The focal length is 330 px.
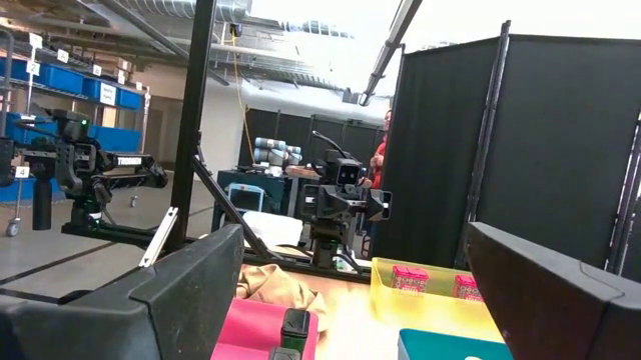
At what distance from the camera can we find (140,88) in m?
4.05

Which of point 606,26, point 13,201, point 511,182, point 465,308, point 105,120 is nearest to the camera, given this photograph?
point 465,308

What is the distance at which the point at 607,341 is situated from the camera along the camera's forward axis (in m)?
0.06

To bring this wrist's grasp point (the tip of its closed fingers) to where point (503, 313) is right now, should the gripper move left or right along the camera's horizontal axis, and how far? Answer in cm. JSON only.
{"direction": "right", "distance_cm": 3.8}

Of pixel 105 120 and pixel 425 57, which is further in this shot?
pixel 105 120

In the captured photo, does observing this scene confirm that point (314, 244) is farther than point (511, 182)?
No

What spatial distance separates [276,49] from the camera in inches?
174.88

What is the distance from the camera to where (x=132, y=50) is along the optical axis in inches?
166.27

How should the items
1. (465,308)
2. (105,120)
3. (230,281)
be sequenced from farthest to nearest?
(105,120), (465,308), (230,281)

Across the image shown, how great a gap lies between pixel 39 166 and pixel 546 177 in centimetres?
160.7

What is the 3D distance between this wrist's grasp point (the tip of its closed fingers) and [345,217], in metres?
0.62

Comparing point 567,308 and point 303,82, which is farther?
point 303,82

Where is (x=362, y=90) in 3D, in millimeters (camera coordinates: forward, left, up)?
(4788, -606, 1356)

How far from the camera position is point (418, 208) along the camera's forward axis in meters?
1.53

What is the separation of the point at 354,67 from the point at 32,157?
4348 mm

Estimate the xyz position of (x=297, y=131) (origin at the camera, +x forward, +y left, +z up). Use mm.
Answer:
(5000, 358, 778)

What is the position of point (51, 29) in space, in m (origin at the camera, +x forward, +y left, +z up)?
(4.027, 3.394, 1.920)

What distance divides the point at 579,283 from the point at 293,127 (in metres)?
5.05

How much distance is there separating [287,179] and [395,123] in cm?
130.0

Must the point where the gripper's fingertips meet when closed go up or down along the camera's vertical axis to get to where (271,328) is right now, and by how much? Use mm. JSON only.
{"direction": "down", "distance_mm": 183}

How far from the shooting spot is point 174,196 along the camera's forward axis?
760mm

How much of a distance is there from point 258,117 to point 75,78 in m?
2.37

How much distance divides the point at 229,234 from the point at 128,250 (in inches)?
131.59

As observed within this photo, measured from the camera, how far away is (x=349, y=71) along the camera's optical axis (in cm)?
464.8

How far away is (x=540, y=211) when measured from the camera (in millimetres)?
1281

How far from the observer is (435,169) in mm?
1490

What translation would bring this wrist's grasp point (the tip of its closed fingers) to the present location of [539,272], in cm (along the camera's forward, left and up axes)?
(-3.6, -4.0, -0.2)
